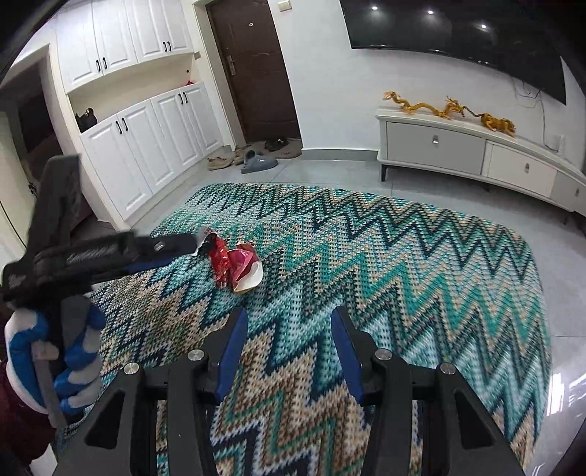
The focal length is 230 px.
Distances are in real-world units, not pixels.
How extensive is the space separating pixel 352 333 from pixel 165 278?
25.5cm

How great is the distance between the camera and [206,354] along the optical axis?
76 mm

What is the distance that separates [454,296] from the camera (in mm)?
159

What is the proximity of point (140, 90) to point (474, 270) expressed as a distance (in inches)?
96.88

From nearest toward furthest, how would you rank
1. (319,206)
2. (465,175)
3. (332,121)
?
(319,206)
(465,175)
(332,121)

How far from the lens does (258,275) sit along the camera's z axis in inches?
8.21

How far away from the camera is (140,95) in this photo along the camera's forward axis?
1.33 metres

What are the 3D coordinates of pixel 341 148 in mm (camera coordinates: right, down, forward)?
(374, -770, 1459)

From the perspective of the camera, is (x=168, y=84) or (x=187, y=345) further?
(x=168, y=84)

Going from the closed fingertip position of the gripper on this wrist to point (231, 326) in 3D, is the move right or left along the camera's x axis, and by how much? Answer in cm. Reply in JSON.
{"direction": "left", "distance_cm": 2.7}

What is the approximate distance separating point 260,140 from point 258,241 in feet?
7.95

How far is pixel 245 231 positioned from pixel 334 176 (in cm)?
122.5

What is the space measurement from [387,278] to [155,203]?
204.9 centimetres

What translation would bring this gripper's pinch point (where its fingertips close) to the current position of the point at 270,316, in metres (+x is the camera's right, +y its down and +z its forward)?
(-0.018, 0.017, 0.064)

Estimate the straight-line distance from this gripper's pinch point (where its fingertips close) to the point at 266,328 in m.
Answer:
0.07

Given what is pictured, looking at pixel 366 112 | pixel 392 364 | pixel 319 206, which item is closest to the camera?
pixel 392 364

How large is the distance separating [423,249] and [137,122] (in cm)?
209.8

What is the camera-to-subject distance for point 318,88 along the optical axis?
1191 millimetres

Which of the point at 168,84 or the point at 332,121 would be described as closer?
the point at 332,121

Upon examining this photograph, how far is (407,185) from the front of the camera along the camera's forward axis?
1142 millimetres

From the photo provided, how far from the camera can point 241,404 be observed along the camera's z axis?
5.52 inches

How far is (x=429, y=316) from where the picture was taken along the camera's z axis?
155 millimetres

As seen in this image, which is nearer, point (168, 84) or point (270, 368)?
point (270, 368)

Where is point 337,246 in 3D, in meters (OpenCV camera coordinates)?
(0.051, -0.010, 0.236)

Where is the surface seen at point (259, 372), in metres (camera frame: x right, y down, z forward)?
(-0.023, 0.091, 0.158)

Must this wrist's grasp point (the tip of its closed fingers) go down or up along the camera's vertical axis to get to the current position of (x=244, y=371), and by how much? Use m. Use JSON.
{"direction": "down", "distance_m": 0.056}

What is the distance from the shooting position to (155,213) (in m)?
1.62
